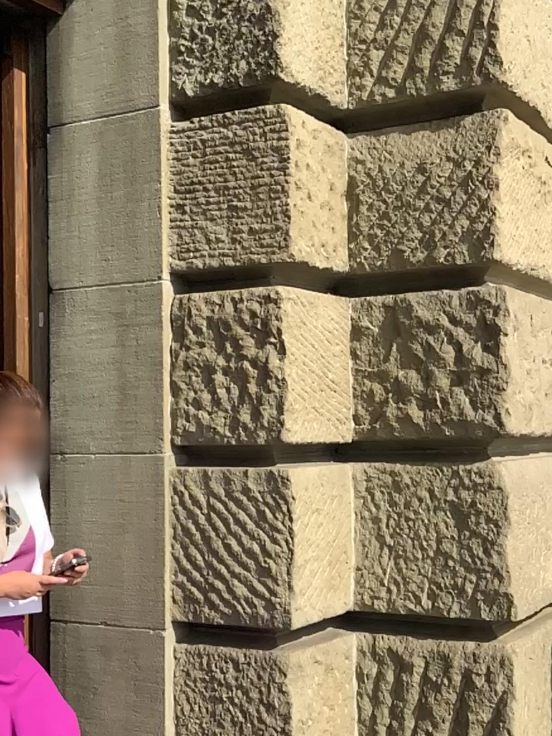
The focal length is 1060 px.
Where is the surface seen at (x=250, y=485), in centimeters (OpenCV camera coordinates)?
(-7, 33, 298)

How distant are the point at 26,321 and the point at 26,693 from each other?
120 centimetres

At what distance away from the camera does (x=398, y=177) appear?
315 centimetres

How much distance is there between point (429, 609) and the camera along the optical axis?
3031 mm

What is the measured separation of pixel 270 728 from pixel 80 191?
169 cm

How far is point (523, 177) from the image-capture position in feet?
10.2

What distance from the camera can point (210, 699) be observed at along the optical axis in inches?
118

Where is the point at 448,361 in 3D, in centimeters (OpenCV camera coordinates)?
(50, -2, 306)

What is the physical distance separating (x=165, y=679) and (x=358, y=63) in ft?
6.20

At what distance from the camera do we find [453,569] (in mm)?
3012

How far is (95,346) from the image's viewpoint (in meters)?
3.26

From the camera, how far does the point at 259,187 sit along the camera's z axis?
9.93 ft

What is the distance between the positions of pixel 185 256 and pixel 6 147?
80 centimetres

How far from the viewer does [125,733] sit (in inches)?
123

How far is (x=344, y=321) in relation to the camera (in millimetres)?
3064

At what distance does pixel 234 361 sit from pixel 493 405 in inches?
29.3

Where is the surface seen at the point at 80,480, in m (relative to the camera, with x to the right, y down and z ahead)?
(-0.59, 0.34, 3.27)

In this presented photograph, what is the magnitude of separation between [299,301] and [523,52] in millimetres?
1061
